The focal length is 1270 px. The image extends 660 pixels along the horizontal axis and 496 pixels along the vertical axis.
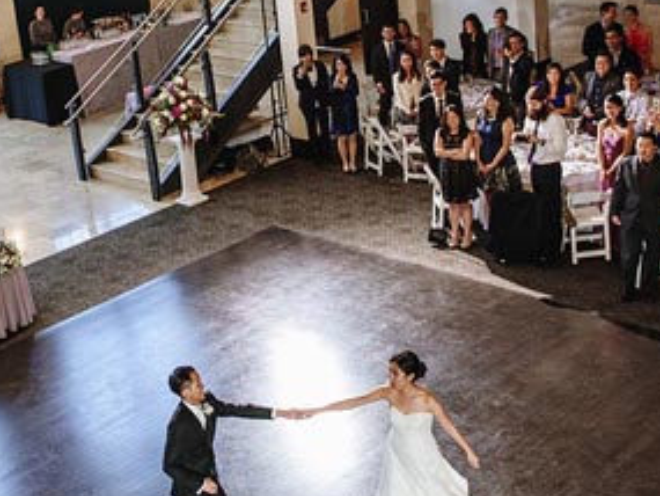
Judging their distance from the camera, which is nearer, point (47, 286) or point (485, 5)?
point (47, 286)

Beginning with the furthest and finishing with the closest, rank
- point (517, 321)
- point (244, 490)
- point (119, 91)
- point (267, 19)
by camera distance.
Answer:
point (119, 91)
point (267, 19)
point (517, 321)
point (244, 490)

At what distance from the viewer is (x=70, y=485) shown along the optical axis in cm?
951

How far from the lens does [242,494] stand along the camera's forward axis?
30.3 ft

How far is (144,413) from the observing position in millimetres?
10503

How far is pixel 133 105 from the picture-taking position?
1660cm

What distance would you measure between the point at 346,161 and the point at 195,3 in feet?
26.5

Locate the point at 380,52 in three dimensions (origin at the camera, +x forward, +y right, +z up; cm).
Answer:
(1615, 64, 247)

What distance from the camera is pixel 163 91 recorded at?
14795mm

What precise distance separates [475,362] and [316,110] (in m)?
5.85

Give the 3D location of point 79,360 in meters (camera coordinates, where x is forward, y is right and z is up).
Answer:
(11.53, -2.27, -1.03)

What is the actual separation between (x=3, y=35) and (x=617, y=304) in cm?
1251

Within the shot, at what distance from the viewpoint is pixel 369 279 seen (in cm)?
1262

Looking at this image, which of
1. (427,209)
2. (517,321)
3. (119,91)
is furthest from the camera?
(119,91)

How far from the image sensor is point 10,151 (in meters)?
18.3

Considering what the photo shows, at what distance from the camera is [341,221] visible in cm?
1419

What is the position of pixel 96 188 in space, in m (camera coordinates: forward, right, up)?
(16.31, -3.02, 0.76)

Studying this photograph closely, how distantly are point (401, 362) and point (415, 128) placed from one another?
24.6ft

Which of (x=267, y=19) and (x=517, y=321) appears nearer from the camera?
(x=517, y=321)

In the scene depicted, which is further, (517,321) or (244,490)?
(517,321)

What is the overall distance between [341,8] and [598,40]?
7.61m

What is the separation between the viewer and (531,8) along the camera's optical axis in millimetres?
18399

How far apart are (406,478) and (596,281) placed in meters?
4.74
